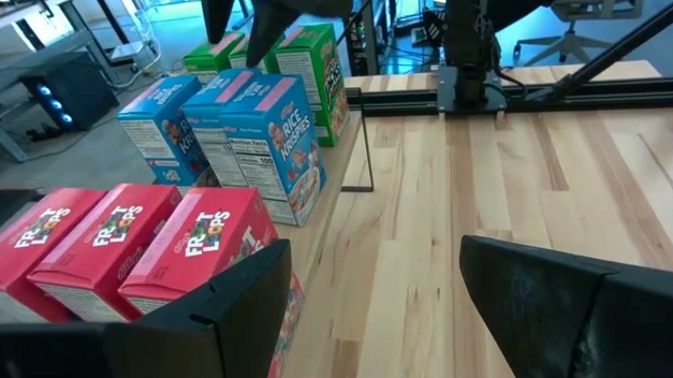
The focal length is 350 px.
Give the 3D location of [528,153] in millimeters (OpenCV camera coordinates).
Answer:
(321, -60, 573)

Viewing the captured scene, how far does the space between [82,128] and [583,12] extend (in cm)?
369.6

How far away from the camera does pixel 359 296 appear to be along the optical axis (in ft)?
1.42

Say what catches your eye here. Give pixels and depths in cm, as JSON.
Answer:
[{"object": "red boxes", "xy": [126, 244], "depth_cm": 18.0}]

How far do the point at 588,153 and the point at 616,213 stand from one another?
13.2cm

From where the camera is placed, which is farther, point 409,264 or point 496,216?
point 496,216

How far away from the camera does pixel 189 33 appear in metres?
4.25

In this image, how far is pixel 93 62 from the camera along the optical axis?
2.92 m

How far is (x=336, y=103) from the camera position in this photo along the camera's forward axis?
0.42 metres

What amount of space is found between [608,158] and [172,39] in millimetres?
4683

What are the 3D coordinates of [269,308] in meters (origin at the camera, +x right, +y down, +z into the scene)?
(-0.016, 0.030, 0.086)

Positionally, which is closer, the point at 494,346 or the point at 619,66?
the point at 494,346

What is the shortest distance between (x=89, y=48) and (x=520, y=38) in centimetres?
355.2

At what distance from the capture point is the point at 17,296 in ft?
0.58

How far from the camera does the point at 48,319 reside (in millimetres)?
191

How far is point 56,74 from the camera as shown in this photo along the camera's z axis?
2637mm

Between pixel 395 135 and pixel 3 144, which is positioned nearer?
pixel 395 135

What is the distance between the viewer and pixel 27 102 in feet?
9.01
